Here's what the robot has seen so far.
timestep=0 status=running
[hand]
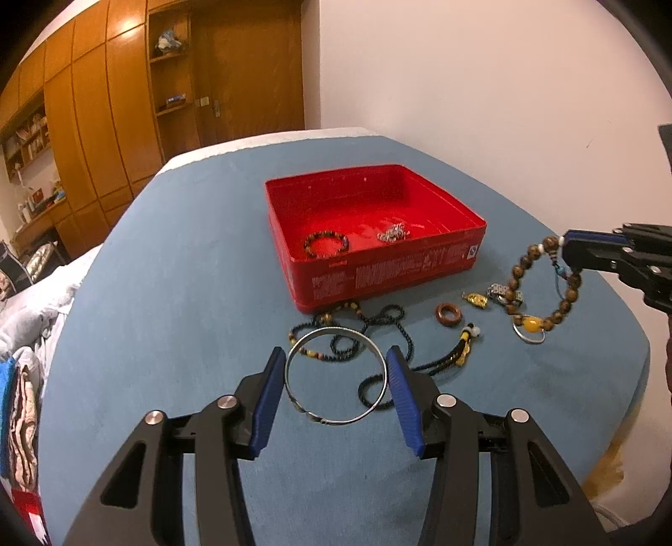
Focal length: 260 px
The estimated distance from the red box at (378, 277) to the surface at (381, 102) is 115.4cm.
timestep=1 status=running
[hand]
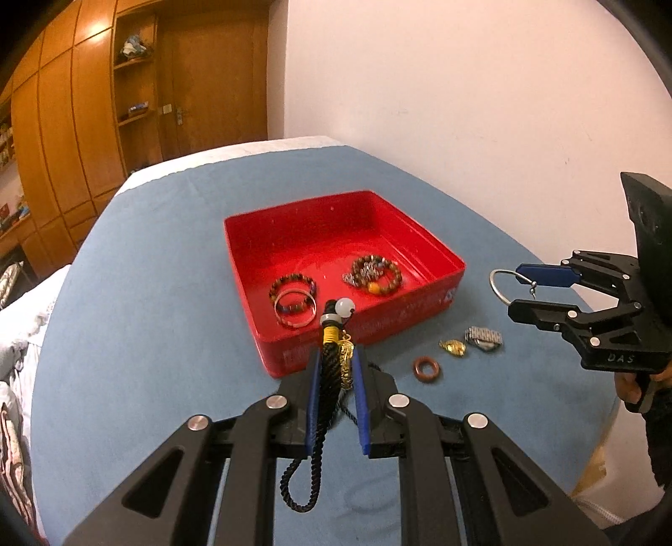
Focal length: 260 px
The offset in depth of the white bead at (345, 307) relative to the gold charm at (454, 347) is -12.8cm.
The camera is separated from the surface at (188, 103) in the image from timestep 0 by 148.0cm.
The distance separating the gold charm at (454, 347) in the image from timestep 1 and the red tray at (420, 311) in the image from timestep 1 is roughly 5.8cm.
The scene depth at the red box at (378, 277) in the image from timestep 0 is 26.2cm.
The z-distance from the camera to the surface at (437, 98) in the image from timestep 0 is 67.9cm.
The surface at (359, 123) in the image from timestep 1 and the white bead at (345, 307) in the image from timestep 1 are 110.5cm apart.
